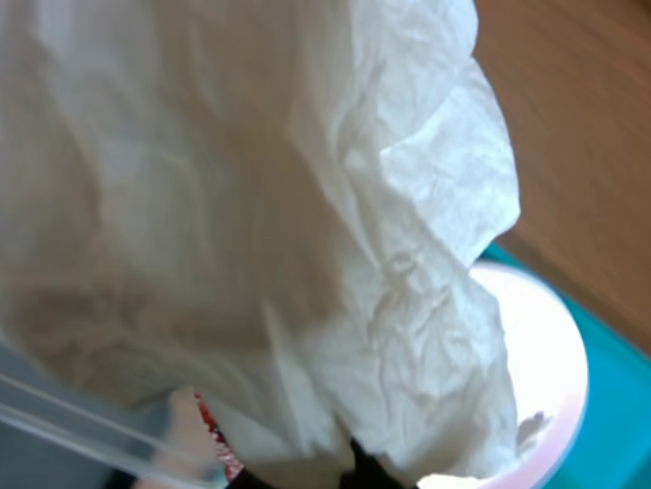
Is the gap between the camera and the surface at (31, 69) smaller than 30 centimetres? Yes.
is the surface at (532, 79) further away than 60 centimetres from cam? No.
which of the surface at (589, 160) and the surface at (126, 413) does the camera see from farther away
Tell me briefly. the surface at (589, 160)
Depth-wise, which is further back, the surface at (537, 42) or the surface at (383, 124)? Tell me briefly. Looks like the surface at (537, 42).
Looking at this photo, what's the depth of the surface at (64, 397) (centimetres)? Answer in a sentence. It's 18 centimetres away.
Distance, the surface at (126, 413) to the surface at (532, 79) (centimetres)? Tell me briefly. Roughly 30 centimetres.
